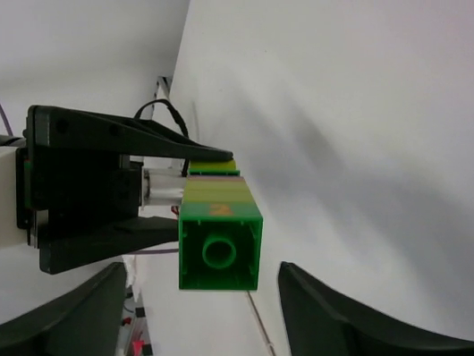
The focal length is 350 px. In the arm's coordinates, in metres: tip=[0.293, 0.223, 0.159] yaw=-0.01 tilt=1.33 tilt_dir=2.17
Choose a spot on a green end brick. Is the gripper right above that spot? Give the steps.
Green end brick: pixel (220, 253)
Where the gripper would land: (453, 259)
Offset right in the picture ≈ 0.022 m, after correcting for the viewing angle (in raw pixels, the point is left of the landing spot)
Offset up in the picture ≈ 0.008 m
Picture right, in the arm's axes = (cos(yaw), sin(yaw)) = (cos(-0.01), sin(-0.01)) = (1.000, -0.010)
Picture up, in the arm's axes = (-sin(yaw), cos(yaw)) = (0.010, 1.000)
Move = offset right × picture right + offset up × picture up = 0.022 × (1.000, -0.010) + 0.008 × (0.010, 1.000) = (0.022, 0.008) m
Goal = tip + move = (0.293, 0.223) + (0.022, 0.008) = (0.315, 0.231) m
Distance to move = √(0.022² + 0.008²) = 0.023 m
Lined up (within 0.02 m)? 0.023 ≥ 0.02, so no
